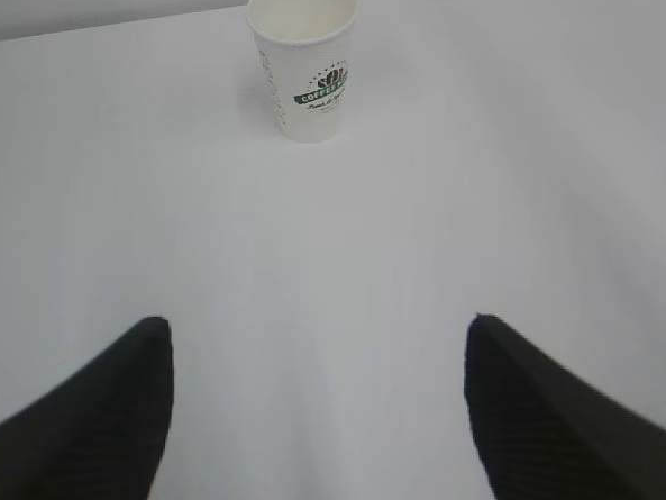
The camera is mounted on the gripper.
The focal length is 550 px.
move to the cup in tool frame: Left: 0 inches, up: 1 inch and forward: 13 inches.
